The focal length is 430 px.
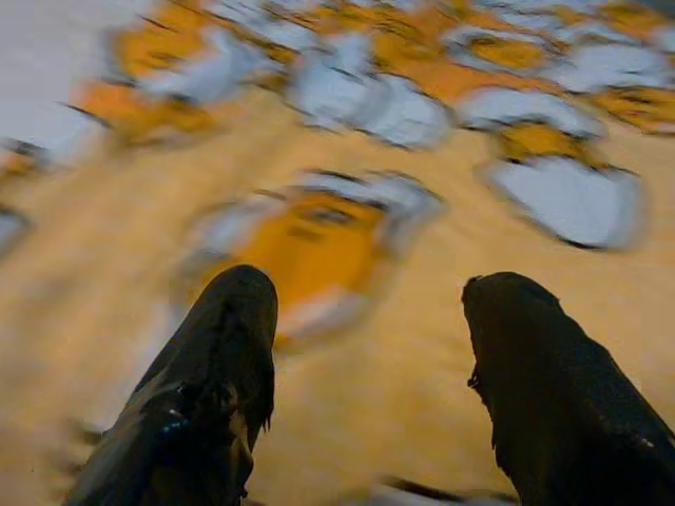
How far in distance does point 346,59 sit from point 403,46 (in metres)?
0.103

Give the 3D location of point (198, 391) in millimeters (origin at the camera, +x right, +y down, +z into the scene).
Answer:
(-20, 20, 61)

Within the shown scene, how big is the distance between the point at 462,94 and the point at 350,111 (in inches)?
5.54

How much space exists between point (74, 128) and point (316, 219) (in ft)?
0.925

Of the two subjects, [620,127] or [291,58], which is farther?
[291,58]

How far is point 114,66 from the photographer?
0.512 m

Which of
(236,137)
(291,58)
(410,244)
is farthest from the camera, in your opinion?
(291,58)

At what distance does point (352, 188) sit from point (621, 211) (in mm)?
218

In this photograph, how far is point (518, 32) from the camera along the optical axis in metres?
0.667

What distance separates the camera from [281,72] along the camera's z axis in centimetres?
48.8

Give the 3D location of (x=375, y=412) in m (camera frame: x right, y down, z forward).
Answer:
(0.022, 0.092, 0.239)

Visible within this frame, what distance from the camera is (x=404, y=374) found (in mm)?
247

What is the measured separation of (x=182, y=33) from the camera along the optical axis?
1.904ft

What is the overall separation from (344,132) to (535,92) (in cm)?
24.9

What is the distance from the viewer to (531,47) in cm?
61.4

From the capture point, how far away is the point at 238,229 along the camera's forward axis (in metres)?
0.296

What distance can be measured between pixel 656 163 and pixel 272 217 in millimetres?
355

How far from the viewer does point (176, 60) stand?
50.9cm

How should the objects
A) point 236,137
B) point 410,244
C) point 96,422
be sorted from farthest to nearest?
1. point 236,137
2. point 410,244
3. point 96,422

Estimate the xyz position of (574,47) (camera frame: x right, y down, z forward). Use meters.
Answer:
(0.339, -0.287, 0.611)

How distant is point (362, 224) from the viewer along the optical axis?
30.8 centimetres

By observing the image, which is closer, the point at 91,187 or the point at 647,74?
the point at 91,187

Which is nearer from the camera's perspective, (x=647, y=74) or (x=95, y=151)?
(x=95, y=151)
